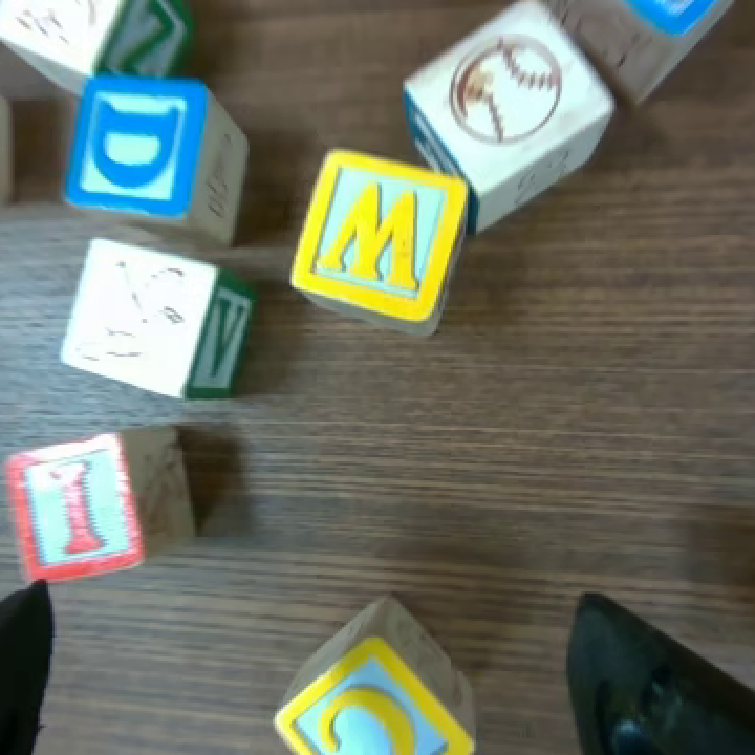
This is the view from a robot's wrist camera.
Operator: A person stands in front of the camera, facing it. Which of their hands, left or right, is farther from the blue block near (x=141, y=114)?
Robot: Left
Operator: Facing the lens head-on, would the red-edged block near (x=99, y=495) be off to your right or left?
Robot: Right
